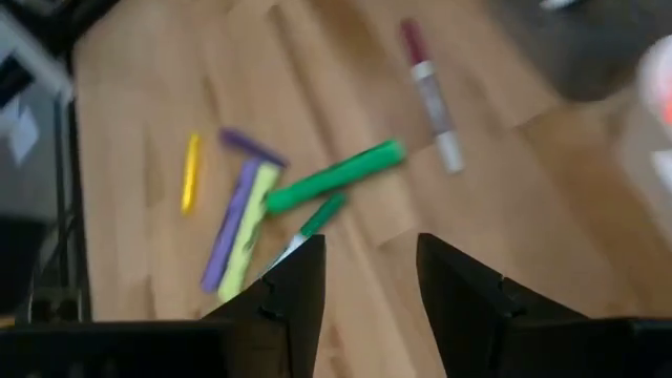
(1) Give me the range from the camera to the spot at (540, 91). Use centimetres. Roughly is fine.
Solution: ~23 cm
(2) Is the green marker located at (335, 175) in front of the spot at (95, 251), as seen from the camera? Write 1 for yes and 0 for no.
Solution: 1
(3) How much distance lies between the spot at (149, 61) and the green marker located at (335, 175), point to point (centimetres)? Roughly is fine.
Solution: ~34 cm
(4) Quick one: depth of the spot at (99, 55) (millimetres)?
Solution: ~496 mm
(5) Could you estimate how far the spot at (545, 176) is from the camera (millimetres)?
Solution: ~219 mm
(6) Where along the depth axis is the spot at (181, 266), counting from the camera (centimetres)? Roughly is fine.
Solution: ~33 cm
